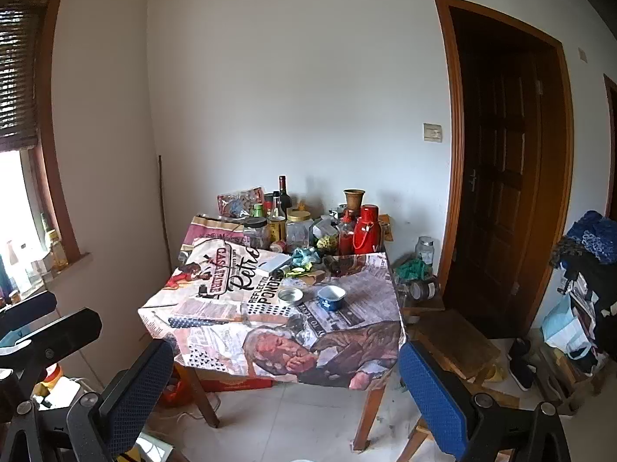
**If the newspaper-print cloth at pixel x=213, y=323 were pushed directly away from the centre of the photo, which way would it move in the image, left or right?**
Left

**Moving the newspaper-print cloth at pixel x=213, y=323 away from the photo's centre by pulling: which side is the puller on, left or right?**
Left

